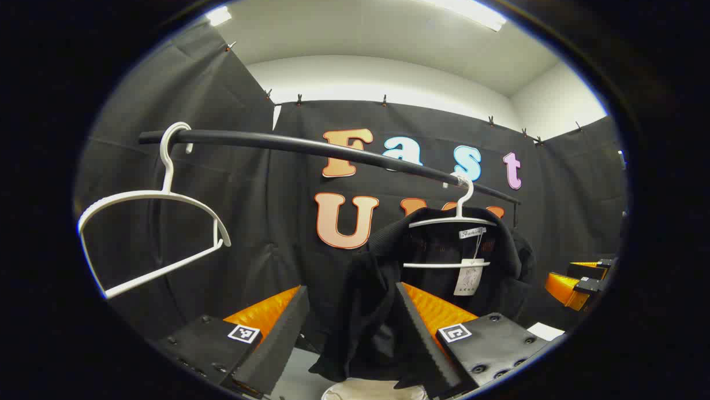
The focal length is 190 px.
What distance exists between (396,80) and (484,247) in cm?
138.0

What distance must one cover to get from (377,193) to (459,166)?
19.26 inches

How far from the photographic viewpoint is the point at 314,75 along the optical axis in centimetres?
109.7

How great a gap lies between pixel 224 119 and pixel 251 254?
2.382ft

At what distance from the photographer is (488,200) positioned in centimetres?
80.0

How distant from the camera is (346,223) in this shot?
93.0cm

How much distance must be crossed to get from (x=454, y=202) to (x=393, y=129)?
0.576 m

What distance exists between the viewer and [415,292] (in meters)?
0.119

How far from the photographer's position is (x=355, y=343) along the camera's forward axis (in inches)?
9.84

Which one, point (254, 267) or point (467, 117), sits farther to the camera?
point (467, 117)

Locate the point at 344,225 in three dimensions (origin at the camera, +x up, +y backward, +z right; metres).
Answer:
(-0.149, -0.929, -0.054)

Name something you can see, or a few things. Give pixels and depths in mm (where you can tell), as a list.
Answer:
- paper tag (469, 278): 268 mm
- black garment (375, 264): 282 mm
- empty white hanger (156, 195)
- dark rail (329, 148): 202 mm

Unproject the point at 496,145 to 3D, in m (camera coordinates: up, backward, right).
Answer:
(0.412, -0.900, 0.932)

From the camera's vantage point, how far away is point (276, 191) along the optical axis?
923mm

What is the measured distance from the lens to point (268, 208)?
90.3 cm

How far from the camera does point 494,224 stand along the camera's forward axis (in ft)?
0.851

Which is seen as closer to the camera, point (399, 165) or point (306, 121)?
point (399, 165)

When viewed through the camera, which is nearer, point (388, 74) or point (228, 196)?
point (228, 196)
